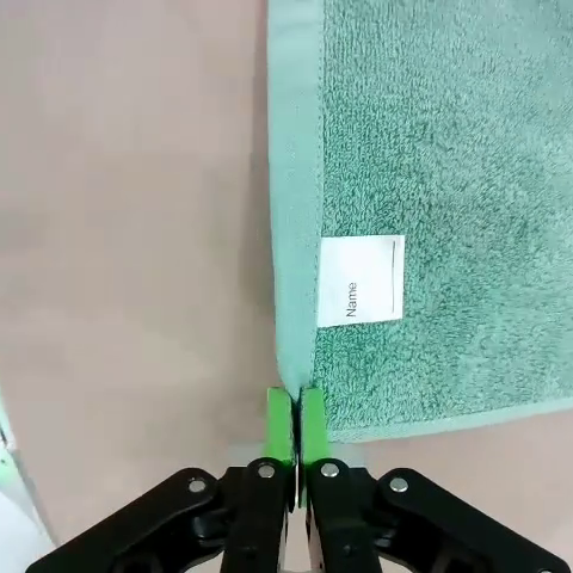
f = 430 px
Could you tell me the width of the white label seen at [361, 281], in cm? 3.1 centimetres
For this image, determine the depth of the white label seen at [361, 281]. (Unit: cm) 15.2 centimetres
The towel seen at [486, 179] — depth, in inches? 5.7 inches
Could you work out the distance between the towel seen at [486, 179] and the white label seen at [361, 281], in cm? 6.0 centimetres
